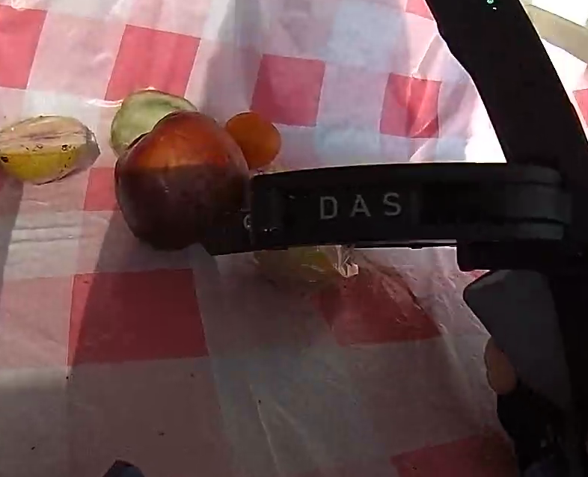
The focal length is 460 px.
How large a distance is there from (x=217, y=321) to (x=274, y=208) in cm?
8.4

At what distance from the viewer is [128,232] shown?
9.10 inches

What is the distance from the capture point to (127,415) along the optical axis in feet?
0.47

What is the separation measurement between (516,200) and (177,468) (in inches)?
4.97

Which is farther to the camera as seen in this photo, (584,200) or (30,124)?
(30,124)

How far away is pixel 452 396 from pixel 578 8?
70.3cm

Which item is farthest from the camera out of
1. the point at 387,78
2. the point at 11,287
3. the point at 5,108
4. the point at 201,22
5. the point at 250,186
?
the point at 387,78

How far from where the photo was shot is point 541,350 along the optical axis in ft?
0.42

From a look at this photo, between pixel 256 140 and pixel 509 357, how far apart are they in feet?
0.73

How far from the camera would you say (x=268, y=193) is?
0.406 feet

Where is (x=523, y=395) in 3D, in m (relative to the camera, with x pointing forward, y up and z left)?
(0.134, -0.050, -0.077)

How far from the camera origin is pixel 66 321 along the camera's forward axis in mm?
172

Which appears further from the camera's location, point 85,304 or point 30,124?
point 30,124

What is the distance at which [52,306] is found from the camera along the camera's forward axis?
177mm

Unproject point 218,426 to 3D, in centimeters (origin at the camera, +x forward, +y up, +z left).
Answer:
(14.7, -6.3, 2.7)

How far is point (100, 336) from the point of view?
6.69 inches

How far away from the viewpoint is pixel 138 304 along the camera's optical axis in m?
0.19

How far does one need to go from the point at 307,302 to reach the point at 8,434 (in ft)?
0.46

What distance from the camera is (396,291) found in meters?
0.24

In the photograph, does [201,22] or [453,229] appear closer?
[453,229]

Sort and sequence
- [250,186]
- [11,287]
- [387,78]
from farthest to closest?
[387,78]
[11,287]
[250,186]

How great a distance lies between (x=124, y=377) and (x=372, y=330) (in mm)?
112

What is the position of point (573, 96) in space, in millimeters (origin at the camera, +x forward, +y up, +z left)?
(402, 163, -279)
